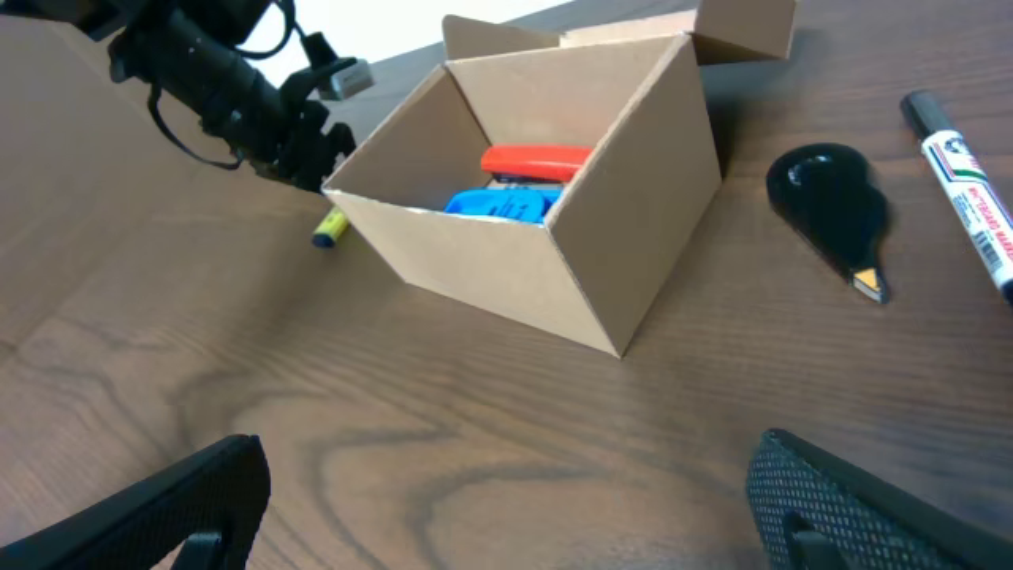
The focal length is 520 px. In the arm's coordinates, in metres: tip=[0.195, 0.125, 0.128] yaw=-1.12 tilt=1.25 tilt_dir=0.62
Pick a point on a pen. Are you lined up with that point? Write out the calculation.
Pen: at (961, 176)
Going straight down, the gripper lands: below the image
Offset right in the image ~ 0.165 m
Offset up in the image ~ 0.153 m
Image right, in the arm's axes = (cos(yaw), sin(yaw)) = (cos(-1.12), sin(-1.12)) = (0.436, -0.900)
Image up, in the arm's axes = (-sin(yaw), cos(yaw)) = (0.900, 0.436)
Move = offset right * image right + offset up * image up = 0.165 * (0.436, -0.900) + 0.153 * (0.900, 0.436) = (0.210, -0.082) m
Target = tip + move = (0.195, 0.125) + (0.210, -0.082) = (0.405, 0.043) m
Length of the move = sqrt(0.210**2 + (-0.082)**2) = 0.225 m
Lined up (within 0.02 m)? 0.225 >= 0.02, so no
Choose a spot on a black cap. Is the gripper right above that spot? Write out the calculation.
Black cap: at (926, 117)
Going straight down, the gripper lands: below the image
Offset right in the image ~ 0.176 m
Offset up in the image ~ 0.201 m
Image right, in the arm's axes = (cos(yaw), sin(yaw)) = (cos(-1.12), sin(-1.12)) = (0.436, -0.900)
Image up, in the arm's axes = (-sin(yaw), cos(yaw)) = (0.900, 0.436)
Move = offset right * image right + offset up * image up = 0.176 * (0.436, -0.900) + 0.201 * (0.900, 0.436) = (0.258, -0.071) m
Target = tip + move = (0.195, 0.125) + (0.258, -0.071) = (0.453, 0.054) m
Length of the move = sqrt(0.258**2 + (-0.071)**2) = 0.268 m
Lined up (within 0.02 m)? 0.268 >= 0.02, so no
